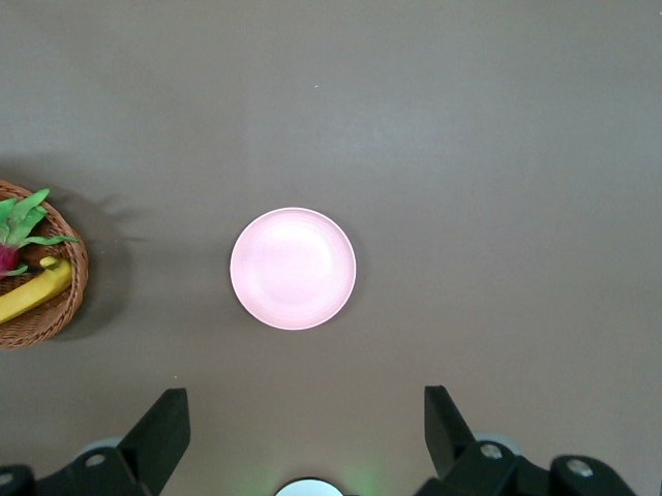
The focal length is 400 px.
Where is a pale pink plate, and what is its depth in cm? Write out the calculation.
Pixel: (293, 264)
Edge pixels: (231, 268), (355, 268)
Apparent size = 355 − 231 = 124 px
Real size ≈ 19.6 cm
Distance = focal length × real size / apparent size = 400 × 19.6 / 124 = 63.2 cm
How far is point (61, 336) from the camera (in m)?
0.651
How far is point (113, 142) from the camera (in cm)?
60.9
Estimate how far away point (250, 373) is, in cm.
67.7
